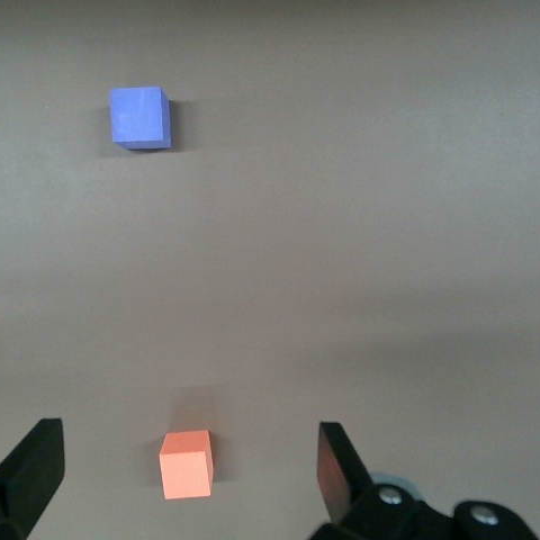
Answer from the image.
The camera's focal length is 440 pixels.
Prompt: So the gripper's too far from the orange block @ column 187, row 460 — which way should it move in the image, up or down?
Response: down

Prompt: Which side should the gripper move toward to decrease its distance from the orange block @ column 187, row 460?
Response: left

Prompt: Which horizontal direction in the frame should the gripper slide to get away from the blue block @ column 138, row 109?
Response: right

